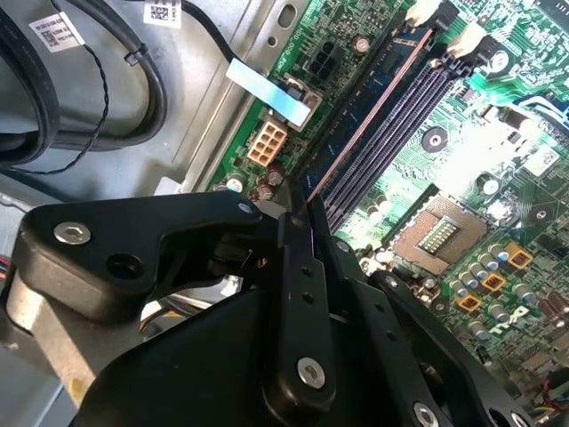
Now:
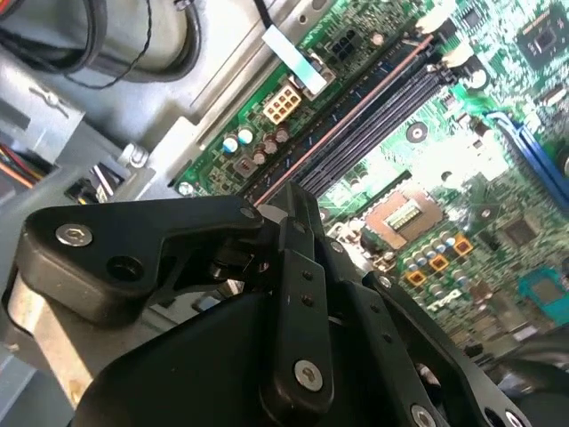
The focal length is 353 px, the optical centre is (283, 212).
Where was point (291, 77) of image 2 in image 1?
[270, 111]
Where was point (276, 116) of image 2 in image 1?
[263, 158]
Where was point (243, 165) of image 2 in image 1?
hidden
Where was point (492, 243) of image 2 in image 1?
[555, 248]
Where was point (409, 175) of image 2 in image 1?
[436, 190]
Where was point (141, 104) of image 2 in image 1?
[122, 170]
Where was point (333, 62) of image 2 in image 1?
[317, 82]
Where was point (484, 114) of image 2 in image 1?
[516, 102]
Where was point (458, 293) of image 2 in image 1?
[524, 309]
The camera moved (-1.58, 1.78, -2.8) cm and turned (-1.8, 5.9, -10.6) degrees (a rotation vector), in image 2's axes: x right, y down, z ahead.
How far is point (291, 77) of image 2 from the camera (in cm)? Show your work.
Match in image 1: (270, 111)
Lens distortion: small
Corrected for the turn = (270, 111) rotated by (1.8, -5.9, 10.6) degrees = (253, 94)
Disparity in x = 253 - 291 = -38 px
Pixels from centre = 253 - 283 = -30 px
Depth = (focal length × move right - pixels from centre × move ahead) / disparity = (353 × (-1.58) - (-30) × (-2.8)) / (-38) = (-557.74 - 84) / (-38) = -641.74 / (-38) = 16.9 cm
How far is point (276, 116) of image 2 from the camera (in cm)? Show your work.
Match in image 1: (263, 158)
Lens distortion: small
Corrected for the turn = (263, 158) rotated by (1.8, -5.9, 10.6) degrees = (238, 140)
Disparity in x = 238 - 276 = -38 px
Pixels from centre = 238 - 283 = -45 px
Depth = (focal length × move right - pixels from centre × move ahead) / disparity = (353 × (-1.58) - (-45) × (-2.8)) / (-38) = (-557.74 - 126) / (-38) = -683.74 / (-38) = 18.0 cm
